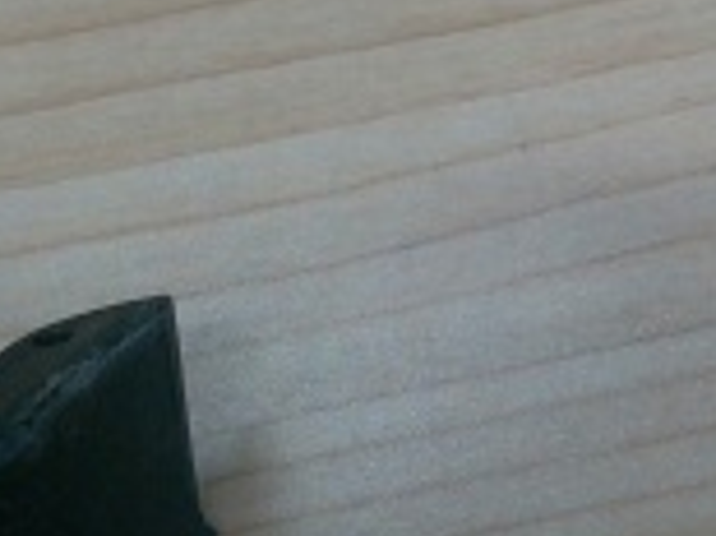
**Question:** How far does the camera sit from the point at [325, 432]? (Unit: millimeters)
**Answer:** 105 mm.

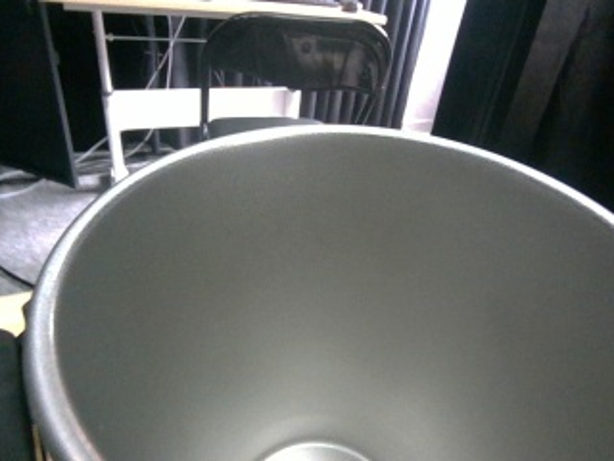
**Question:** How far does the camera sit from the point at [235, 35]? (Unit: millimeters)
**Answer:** 881 mm.

